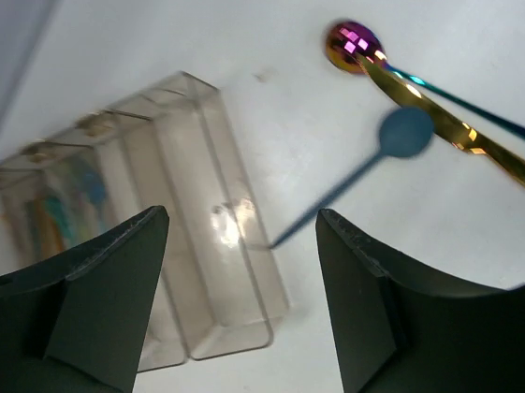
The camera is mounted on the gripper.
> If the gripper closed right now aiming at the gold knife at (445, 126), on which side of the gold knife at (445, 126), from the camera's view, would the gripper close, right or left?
left
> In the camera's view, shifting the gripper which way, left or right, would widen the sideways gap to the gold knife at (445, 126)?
left
